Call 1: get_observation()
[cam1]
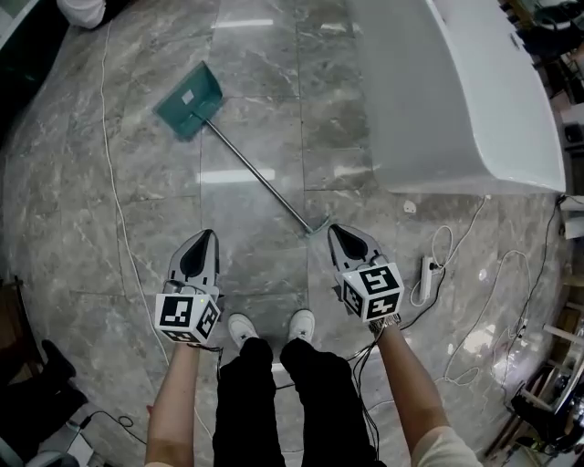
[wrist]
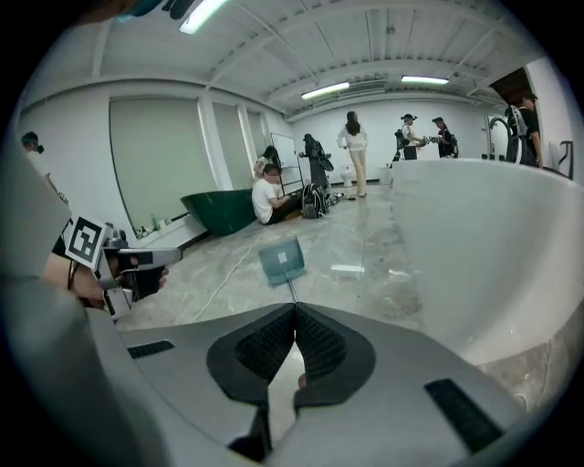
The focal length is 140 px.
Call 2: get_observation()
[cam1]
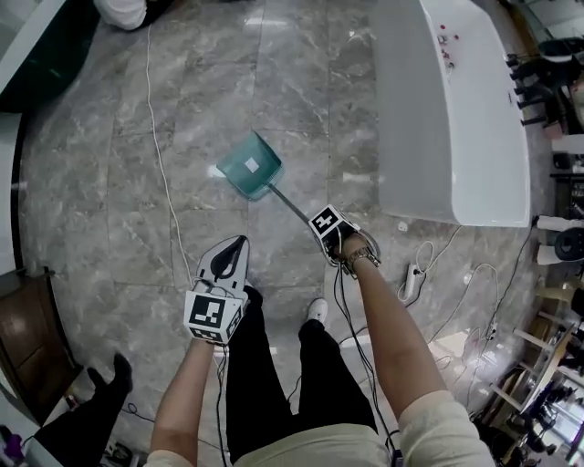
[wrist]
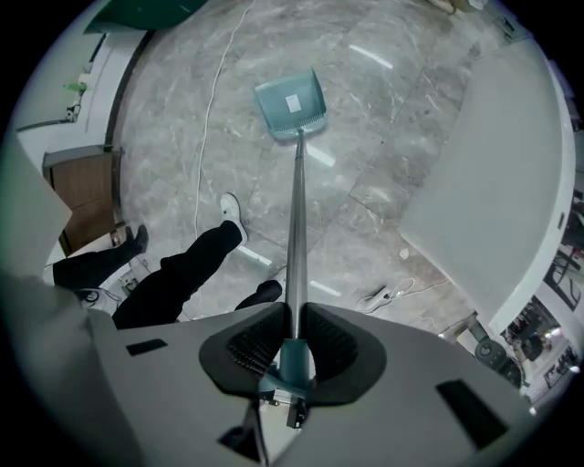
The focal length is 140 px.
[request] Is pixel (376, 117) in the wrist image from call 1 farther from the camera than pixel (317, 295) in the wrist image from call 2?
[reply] yes
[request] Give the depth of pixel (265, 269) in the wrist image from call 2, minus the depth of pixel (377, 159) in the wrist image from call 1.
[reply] -2.80 m
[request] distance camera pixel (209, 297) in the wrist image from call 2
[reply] 0.99 m
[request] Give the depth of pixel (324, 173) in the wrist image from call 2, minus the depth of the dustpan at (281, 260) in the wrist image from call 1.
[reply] -0.25 m
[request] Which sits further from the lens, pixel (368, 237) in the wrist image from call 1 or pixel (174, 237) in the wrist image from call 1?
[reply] pixel (174, 237) in the wrist image from call 1
